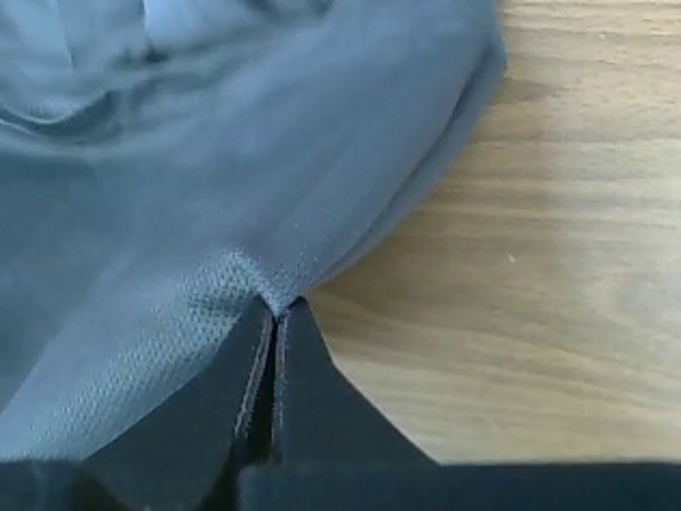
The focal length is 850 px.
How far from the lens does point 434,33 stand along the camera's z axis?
0.955 ft

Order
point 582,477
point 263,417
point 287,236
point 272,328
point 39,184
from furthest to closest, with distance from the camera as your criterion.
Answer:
point 39,184 > point 287,236 > point 272,328 > point 263,417 > point 582,477

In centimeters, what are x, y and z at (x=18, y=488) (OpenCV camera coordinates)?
(-1.3, 0.9, 3.4)

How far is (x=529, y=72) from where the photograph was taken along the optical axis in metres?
0.29

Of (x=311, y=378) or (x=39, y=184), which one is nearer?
(x=311, y=378)

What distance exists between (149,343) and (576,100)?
182 mm

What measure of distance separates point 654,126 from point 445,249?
0.259 feet

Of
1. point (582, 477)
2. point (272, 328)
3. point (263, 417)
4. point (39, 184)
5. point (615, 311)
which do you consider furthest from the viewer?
point (39, 184)

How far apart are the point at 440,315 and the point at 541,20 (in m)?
0.11

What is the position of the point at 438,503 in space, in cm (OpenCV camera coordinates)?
(0.4, 1.0, 3.3)

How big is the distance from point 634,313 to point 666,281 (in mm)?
14

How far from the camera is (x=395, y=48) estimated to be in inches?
11.53

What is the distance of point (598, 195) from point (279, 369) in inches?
7.65

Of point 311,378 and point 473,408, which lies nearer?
point 311,378

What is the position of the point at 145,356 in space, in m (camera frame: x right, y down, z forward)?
(-0.037, 0.019, 0.158)

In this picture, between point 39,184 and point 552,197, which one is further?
point 39,184

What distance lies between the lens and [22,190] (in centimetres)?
31.3

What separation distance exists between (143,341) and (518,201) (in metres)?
0.16

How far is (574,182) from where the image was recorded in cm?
28.1

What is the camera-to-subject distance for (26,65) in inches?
13.89

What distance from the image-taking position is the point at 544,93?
0.29 metres

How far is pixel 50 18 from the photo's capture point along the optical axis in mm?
353

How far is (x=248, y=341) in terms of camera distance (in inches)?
4.78
